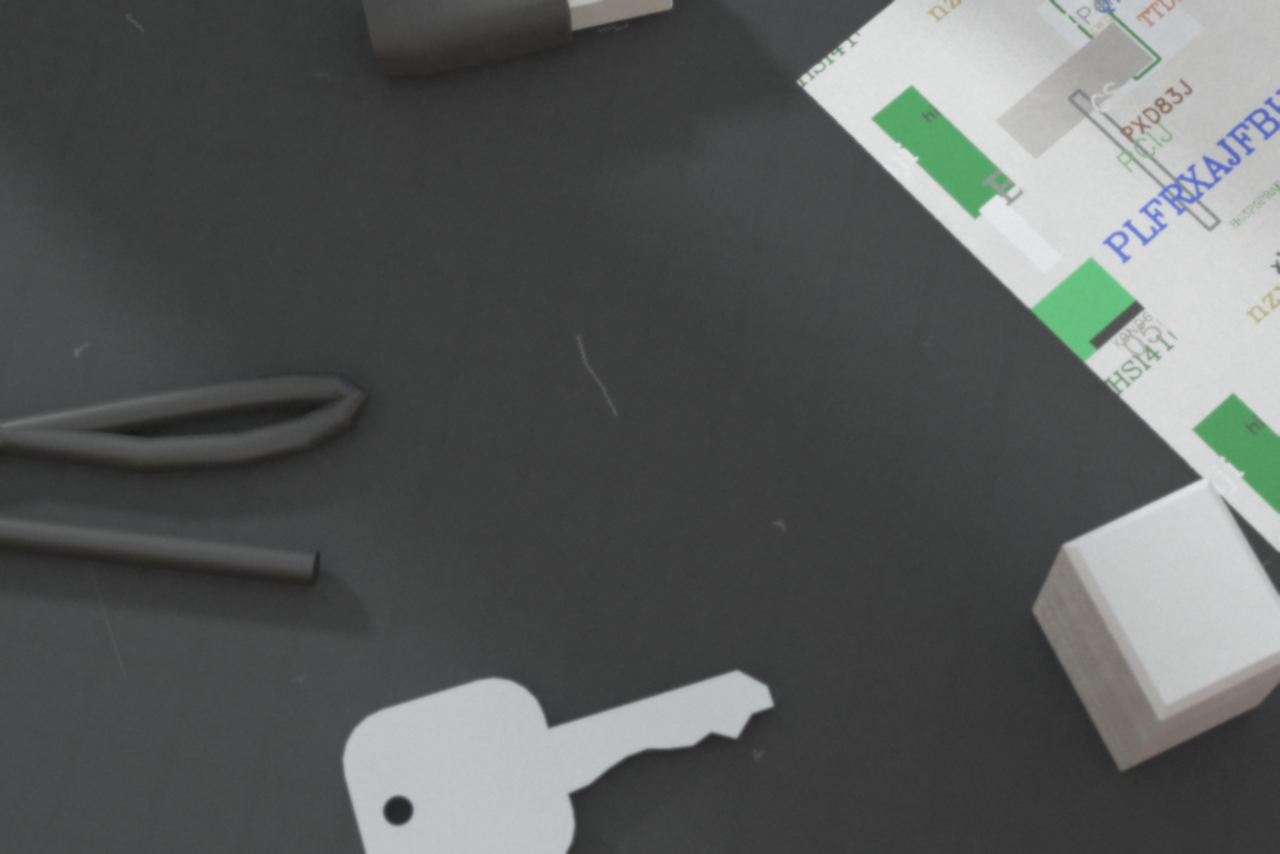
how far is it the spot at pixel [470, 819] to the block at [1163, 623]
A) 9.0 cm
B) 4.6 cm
A
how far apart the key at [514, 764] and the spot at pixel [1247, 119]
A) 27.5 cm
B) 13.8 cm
B
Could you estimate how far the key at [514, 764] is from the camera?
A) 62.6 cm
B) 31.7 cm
B
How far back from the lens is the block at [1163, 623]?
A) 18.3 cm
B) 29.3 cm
B
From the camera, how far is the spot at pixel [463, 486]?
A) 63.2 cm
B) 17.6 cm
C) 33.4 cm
C
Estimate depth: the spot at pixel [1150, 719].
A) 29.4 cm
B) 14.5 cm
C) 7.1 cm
A
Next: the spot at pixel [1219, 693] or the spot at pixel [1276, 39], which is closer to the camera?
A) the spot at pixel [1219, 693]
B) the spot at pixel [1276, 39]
A
